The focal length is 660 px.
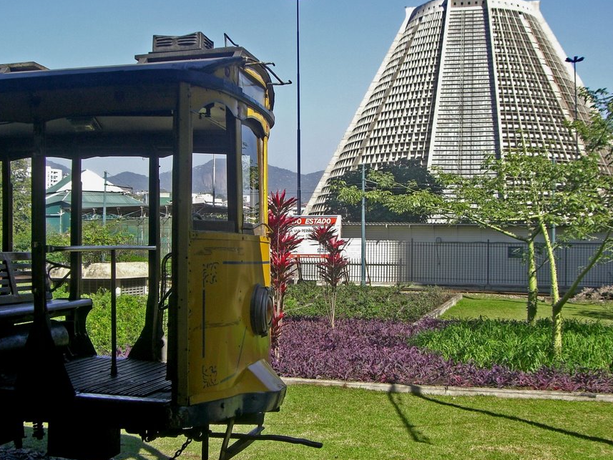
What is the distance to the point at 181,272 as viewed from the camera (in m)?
4.37

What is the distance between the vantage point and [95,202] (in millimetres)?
7293

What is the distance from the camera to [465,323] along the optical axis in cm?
1355

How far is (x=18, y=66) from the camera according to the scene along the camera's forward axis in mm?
5688

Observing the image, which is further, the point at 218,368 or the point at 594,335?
the point at 594,335

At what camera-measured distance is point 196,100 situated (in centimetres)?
452

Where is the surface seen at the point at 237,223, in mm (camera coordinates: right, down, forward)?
(-534, -50, 5099)

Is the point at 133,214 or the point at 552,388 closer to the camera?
the point at 133,214

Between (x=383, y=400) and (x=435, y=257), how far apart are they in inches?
1017

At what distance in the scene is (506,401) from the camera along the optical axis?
898cm

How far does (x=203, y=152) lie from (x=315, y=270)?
2679 centimetres

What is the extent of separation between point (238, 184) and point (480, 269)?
1200 inches

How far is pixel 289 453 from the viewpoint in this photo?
6.96 m

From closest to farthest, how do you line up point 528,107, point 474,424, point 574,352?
1. point 474,424
2. point 574,352
3. point 528,107

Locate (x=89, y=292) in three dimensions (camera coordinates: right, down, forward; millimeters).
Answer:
(-3071, 892, 9272)

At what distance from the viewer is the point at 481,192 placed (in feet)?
40.2

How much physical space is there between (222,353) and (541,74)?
76215mm

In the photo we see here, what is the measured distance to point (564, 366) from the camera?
9.91m

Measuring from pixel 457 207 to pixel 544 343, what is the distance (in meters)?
2.89

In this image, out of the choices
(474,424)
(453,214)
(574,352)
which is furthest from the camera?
(453,214)

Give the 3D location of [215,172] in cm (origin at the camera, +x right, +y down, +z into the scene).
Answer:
(-71, -45, 512)

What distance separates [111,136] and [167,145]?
52 cm
